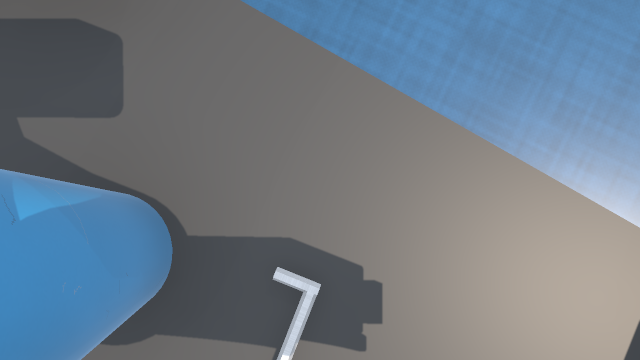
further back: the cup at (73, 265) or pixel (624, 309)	pixel (624, 309)
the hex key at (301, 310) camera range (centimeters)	16.3
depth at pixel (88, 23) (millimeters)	174
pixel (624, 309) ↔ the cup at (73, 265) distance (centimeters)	18.4
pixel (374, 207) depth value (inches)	6.6
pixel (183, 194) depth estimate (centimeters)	17.1
